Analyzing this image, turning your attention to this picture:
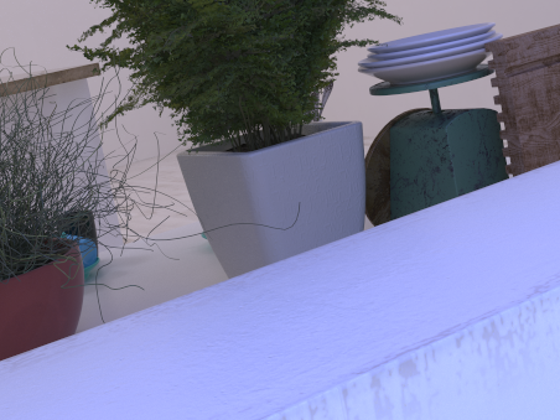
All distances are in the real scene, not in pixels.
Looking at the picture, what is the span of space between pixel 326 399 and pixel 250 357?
61 mm

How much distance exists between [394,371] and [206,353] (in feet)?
0.29

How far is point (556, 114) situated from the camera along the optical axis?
46.4 inches

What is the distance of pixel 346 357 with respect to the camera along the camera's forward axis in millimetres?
422

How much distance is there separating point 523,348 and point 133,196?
5.91 meters

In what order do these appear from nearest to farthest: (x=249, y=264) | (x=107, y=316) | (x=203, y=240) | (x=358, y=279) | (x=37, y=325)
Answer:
(x=358, y=279) < (x=37, y=325) < (x=249, y=264) < (x=107, y=316) < (x=203, y=240)

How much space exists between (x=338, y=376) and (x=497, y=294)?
94 millimetres

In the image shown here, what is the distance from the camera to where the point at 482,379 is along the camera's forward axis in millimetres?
432

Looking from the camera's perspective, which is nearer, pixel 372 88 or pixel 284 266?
pixel 284 266

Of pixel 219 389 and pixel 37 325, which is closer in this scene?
pixel 219 389

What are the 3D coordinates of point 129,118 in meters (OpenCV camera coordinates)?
(-1.07, -0.65, 7.76)

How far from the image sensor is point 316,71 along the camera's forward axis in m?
1.17

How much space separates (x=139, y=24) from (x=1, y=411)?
0.72 m

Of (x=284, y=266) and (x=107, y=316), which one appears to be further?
(x=107, y=316)

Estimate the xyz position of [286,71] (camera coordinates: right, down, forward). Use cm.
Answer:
(1, -15, 118)

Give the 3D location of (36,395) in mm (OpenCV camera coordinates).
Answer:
(-99, 75, 450)

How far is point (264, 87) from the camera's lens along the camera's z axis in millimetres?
1123

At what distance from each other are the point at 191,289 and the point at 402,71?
15.3 inches

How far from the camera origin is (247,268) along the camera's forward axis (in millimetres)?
1223

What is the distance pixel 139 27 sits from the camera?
120 cm

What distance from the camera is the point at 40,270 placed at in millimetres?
1103

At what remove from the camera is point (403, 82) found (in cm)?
119

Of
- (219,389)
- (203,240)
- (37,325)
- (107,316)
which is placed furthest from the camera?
(203,240)
